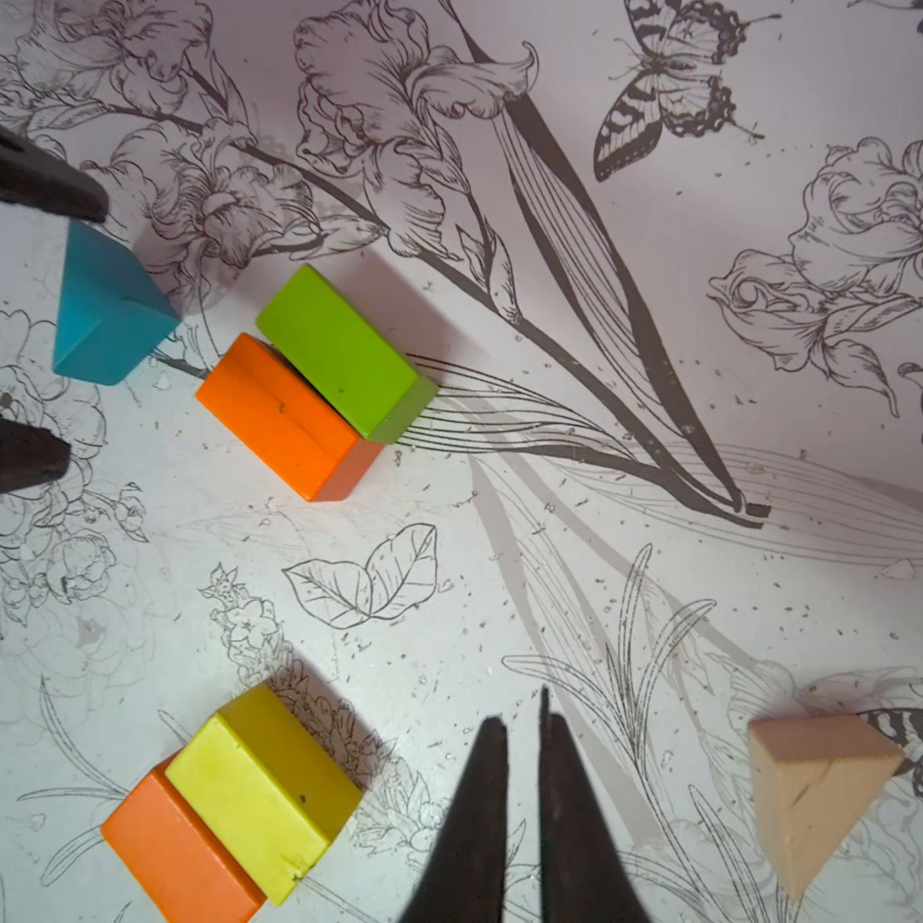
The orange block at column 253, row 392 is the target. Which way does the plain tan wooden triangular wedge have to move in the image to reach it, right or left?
Left
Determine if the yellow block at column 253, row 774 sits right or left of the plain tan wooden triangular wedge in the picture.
Left
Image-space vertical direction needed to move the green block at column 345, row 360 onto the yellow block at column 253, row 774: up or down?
Down
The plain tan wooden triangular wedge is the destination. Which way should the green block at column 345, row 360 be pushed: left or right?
Right
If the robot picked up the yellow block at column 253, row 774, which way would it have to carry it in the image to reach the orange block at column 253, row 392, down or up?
Up
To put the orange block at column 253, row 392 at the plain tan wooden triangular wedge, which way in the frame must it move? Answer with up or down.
Down
